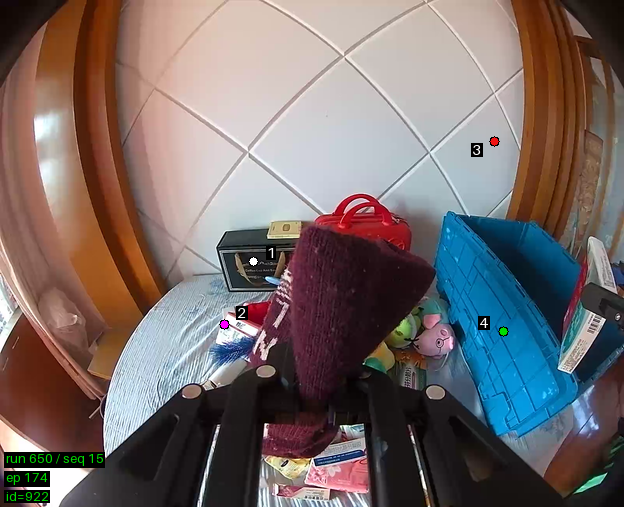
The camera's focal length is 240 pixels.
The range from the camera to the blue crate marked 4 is thirty-three centimetres.
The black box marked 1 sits seventy-two centimetres from the camera.
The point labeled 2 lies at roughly fifty-six centimetres from the camera.
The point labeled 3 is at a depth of sixty-four centimetres.
